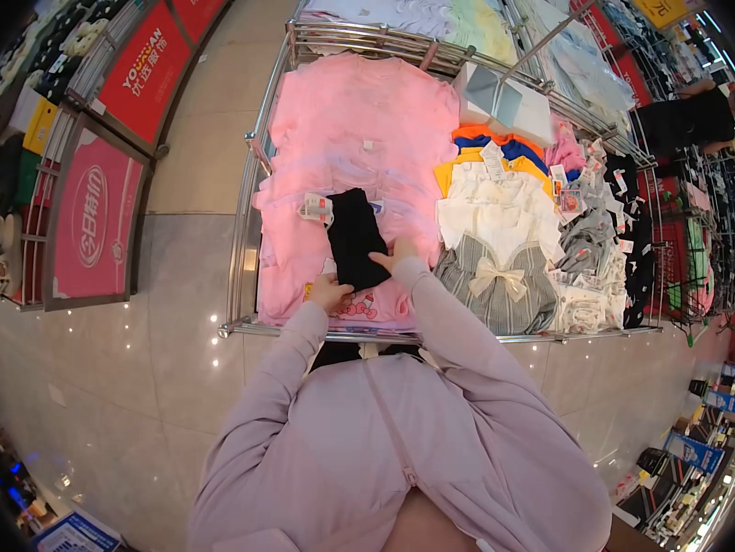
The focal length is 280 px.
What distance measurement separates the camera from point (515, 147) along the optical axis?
635mm

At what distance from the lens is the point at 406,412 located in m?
0.309

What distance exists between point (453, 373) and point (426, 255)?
27.6cm

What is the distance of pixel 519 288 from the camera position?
638mm

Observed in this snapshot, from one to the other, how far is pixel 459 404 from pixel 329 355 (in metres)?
0.992

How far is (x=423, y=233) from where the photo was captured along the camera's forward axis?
1.908 feet

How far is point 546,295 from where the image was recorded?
641 mm

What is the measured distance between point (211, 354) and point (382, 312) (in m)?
1.185

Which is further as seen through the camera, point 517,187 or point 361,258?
point 517,187

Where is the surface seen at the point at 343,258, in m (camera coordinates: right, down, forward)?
(-0.049, -0.034, 0.562)

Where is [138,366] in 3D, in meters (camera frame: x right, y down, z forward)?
(-1.331, 0.515, 1.171)

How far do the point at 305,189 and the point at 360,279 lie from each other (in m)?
0.222

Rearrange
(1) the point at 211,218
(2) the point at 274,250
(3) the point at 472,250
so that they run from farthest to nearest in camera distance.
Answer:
(1) the point at 211,218 → (3) the point at 472,250 → (2) the point at 274,250

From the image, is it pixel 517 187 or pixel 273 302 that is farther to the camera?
pixel 517 187

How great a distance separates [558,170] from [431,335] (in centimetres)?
65.9

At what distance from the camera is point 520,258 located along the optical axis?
63.7cm

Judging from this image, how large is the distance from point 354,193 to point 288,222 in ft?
0.486

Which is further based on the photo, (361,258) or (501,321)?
(501,321)

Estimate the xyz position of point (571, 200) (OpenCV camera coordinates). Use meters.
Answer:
(0.585, -0.219, 0.638)

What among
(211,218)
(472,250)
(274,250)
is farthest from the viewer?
(211,218)

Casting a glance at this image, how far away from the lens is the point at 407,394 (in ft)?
1.160

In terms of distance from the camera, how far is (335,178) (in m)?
0.580

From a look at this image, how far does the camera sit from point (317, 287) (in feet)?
1.669
